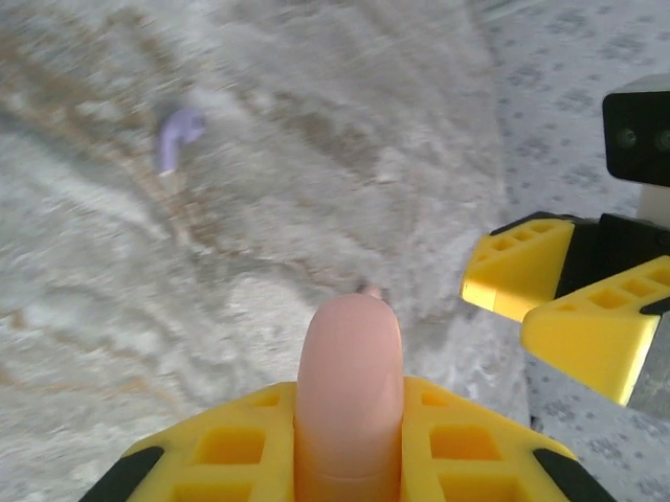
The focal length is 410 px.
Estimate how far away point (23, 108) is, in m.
0.146
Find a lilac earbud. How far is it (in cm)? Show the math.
Position in the image: (182, 128)
Edges: (158, 161), (196, 110)
Apparent size = sqrt((196 - 158)^2 + (161 - 110)^2) = 64 px
True size ≈ 2.9 cm
Depth = focal length * true size / apparent size = 410 * 2.9 / 64 = 18.6 cm
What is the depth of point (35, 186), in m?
0.148
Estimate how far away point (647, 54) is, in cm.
56.6
